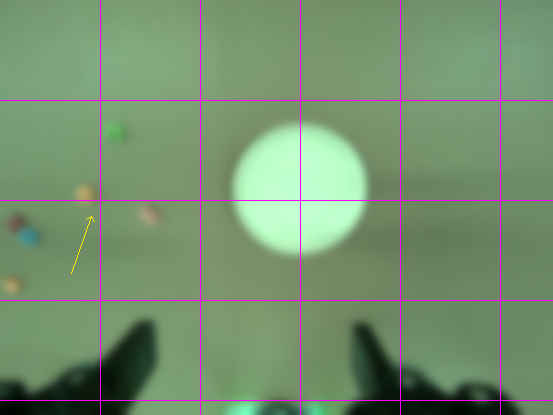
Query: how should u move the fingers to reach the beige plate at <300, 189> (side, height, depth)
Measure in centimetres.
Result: right 4.8 centimetres, up 4.7 centimetres and forward 36.4 centimetres
